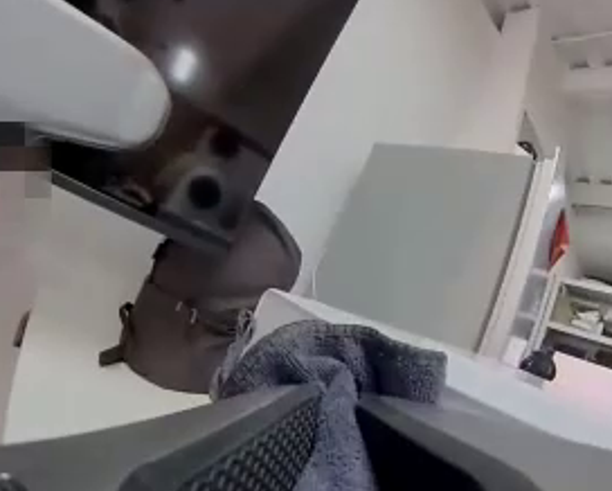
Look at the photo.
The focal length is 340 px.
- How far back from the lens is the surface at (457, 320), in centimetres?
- 70.2 centimetres
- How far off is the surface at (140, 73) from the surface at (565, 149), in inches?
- 102.7 inches
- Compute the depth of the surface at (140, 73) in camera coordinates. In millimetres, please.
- 77 millimetres
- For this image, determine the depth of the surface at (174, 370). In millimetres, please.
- 543 millimetres
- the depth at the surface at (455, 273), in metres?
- 0.739 metres
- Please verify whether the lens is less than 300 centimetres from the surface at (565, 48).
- yes
